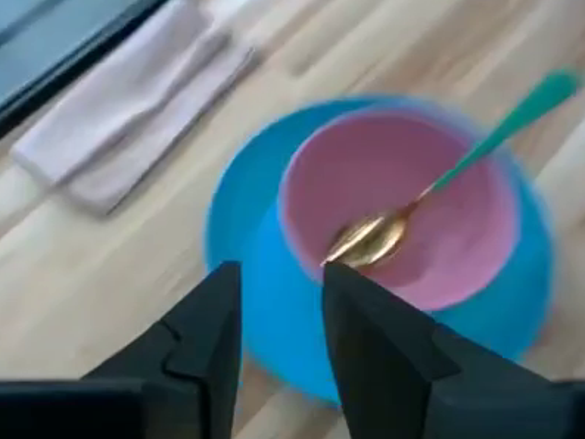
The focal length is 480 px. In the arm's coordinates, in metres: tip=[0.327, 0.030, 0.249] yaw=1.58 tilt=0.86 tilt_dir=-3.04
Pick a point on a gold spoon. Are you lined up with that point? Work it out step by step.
Gold spoon: pixel (369, 240)
Going straight down, the gripper lands at: (303, 409)
Error right in the picture ≈ 0.054 m
Error up in the picture ≈ 0.109 m
Picture right, in the arm's axes = (cos(yaw), sin(yaw)) = (cos(1.58), sin(1.58)) = (-0.009, 1.000)
Picture up, in the arm's axes = (-sin(yaw), cos(yaw)) = (-1.000, -0.009)
Move = error right × picture right + error up × picture up = 0.054 × (-0.009, 1.000) + 0.109 × (-1.000, -0.009) = (-0.109, 0.053) m
Goal = tip + move = (0.327, 0.030) + (-0.109, 0.053) = (0.218, 0.083) m
Length of the move = √((-0.109)² + 0.053²) = 0.121 m
Lined up (within 0.02 m)? 0.121 ≥ 0.02, so no
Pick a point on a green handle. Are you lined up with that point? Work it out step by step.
Green handle: pixel (559, 86)
Going straight down, the gripper lands at: (303, 409)
Error right in the picture ≈ 0.166 m
Error up in the picture ≈ 0.164 m
Picture right, in the arm's axes = (cos(yaw), sin(yaw)) = (cos(1.58), sin(1.58)) = (-0.009, 1.000)
Picture up, in the arm's axes = (-sin(yaw), cos(yaw)) = (-1.000, -0.009)
Move = error right × picture right + error up × picture up = 0.166 × (-0.009, 1.000) + 0.164 × (-1.000, -0.009) = (-0.165, 0.165) m
Goal = tip + move = (0.327, 0.030) + (-0.165, 0.165) = (0.162, 0.195) m
Length of the move = √((-0.165)² + 0.165²) = 0.233 m
Lined up (within 0.02 m)? 0.233 ≥ 0.02, so no
